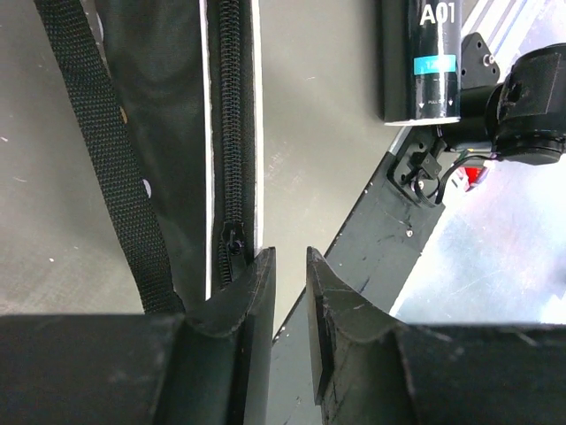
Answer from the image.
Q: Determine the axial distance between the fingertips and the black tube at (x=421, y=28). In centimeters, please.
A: 21.7 cm.
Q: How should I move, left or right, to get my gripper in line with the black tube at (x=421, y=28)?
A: Right.
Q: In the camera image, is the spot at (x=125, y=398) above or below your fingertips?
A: Below.
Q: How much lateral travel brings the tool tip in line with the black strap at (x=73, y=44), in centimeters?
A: Left 9.0 cm.
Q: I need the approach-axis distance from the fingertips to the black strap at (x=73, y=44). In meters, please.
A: 0.061 m.
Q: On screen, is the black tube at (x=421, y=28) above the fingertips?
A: Yes.
